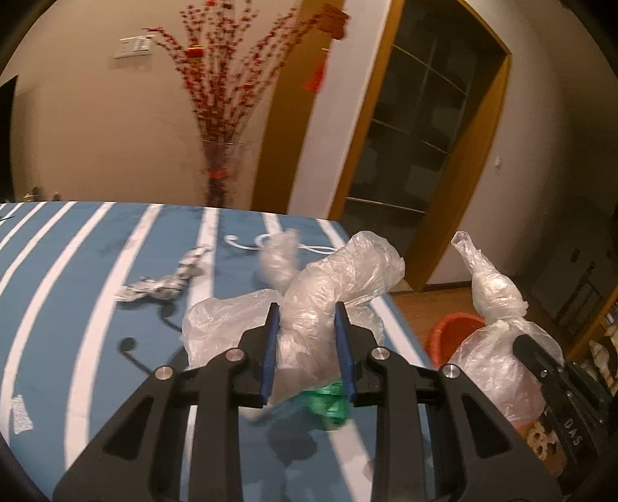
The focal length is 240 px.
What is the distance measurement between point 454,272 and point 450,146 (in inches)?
42.38

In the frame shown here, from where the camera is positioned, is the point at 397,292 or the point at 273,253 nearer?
the point at 273,253

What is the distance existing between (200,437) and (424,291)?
2.051 metres

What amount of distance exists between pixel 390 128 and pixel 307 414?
1.446 meters

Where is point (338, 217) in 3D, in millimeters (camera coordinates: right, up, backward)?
(147, 165, -1120)

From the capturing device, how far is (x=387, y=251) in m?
0.155

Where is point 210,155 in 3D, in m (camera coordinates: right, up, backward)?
(-0.230, 0.232, -0.498)

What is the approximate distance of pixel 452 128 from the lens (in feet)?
4.269

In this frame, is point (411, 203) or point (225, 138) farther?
point (411, 203)

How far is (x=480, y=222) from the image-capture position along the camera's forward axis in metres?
1.550

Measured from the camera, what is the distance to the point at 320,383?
0.101 metres

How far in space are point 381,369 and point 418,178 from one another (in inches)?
66.63

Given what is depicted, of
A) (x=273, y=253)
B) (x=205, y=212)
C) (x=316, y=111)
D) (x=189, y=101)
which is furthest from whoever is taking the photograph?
(x=316, y=111)

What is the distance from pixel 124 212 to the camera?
1.256ft

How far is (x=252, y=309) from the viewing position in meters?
0.116

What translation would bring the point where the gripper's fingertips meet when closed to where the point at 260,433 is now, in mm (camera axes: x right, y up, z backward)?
(-41, -126, -33)

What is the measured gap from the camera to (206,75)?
374 mm

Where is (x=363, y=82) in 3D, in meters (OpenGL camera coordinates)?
(0.228, 0.693, -0.767)

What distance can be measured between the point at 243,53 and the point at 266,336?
0.877 metres

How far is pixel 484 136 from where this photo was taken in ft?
3.596

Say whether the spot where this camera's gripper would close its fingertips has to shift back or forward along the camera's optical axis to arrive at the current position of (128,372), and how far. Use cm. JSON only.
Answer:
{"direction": "forward", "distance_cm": 3.3}

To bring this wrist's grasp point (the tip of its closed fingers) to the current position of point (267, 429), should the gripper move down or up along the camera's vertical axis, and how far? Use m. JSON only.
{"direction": "down", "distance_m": 0.125}

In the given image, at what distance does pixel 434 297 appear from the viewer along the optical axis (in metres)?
1.761

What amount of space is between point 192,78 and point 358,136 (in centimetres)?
72.3

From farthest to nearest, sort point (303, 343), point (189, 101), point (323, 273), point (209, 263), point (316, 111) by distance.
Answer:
point (316, 111) → point (189, 101) → point (209, 263) → point (323, 273) → point (303, 343)

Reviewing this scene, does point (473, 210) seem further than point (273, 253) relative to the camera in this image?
Yes

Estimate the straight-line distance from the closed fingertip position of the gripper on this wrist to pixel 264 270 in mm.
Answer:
190
